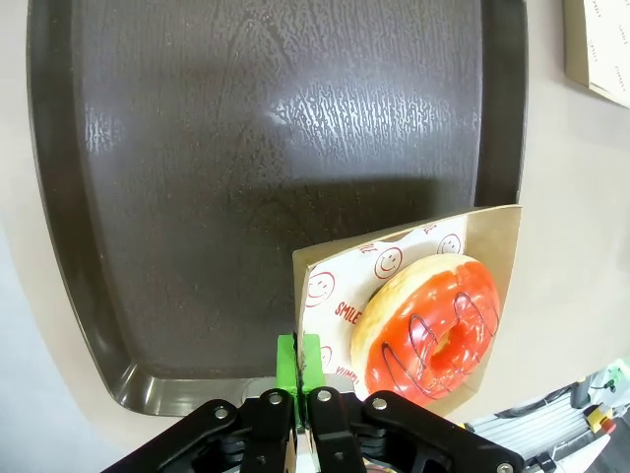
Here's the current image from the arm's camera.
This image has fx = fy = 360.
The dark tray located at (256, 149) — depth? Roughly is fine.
approximately 20 centimetres
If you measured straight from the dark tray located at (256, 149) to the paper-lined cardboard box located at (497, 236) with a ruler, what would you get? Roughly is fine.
approximately 14 centimetres
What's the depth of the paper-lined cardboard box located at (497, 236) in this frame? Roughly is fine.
approximately 18 centimetres
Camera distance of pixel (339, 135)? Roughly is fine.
approximately 20 centimetres
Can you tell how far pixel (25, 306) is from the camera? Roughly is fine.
approximately 22 centimetres
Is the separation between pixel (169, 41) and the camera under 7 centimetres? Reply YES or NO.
NO
